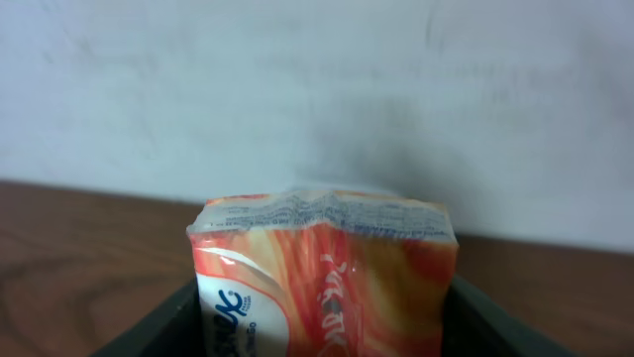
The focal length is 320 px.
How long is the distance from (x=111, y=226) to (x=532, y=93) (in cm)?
34.2

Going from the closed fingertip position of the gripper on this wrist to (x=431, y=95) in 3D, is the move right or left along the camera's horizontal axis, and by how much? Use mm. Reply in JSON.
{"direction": "right", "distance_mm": 64}

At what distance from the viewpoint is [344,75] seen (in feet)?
0.582

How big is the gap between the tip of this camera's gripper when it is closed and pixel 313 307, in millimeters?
22

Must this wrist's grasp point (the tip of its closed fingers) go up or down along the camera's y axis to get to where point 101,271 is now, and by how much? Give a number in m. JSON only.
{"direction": "down", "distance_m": 0.044}

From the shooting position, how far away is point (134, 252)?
0.913 ft

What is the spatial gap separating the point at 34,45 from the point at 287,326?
9.67 inches

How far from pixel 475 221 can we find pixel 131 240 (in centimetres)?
29.0

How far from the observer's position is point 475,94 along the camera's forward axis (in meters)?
0.168

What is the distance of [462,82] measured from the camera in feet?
0.541

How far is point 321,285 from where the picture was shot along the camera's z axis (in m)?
0.072

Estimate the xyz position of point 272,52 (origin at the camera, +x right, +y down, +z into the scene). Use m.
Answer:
(-0.023, -0.069, 0.177)

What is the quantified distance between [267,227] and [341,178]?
174mm

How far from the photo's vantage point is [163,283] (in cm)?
25.6

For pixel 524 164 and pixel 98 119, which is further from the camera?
pixel 98 119

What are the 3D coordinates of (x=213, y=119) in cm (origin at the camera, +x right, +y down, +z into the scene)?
(-7.0, -4.0, 22.2)

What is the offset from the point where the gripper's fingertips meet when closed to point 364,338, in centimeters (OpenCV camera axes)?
(1.2, 0.3, -2.0)

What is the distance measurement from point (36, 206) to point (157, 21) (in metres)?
0.271

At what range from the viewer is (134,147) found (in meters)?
0.260

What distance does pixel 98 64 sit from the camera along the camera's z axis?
0.205 metres

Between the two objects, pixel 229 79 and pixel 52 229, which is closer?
pixel 229 79

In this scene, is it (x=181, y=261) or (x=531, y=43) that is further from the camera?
(x=181, y=261)

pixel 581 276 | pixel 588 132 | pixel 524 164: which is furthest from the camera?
pixel 581 276

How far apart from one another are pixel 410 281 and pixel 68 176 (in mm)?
354

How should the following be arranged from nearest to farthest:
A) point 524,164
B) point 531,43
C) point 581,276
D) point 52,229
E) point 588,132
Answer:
point 531,43 → point 588,132 → point 524,164 → point 581,276 → point 52,229

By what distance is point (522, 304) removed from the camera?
0.223 m

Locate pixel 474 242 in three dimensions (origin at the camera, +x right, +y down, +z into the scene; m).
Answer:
(0.128, 0.052, 0.257)
